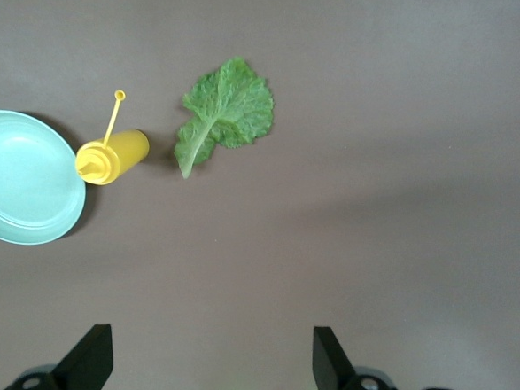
If you ran np.fliplr on the photo, which side would the yellow squeeze bottle at pixel (104, 159) appear on, right or left? Answer in JSON.
Answer: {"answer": "right"}
To have a horizontal scan of the image reach the yellow squeeze bottle at pixel (104, 159) before the green lettuce leaf, should it begin at the right or left edge? Answer in JSON.
Answer: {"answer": "left"}
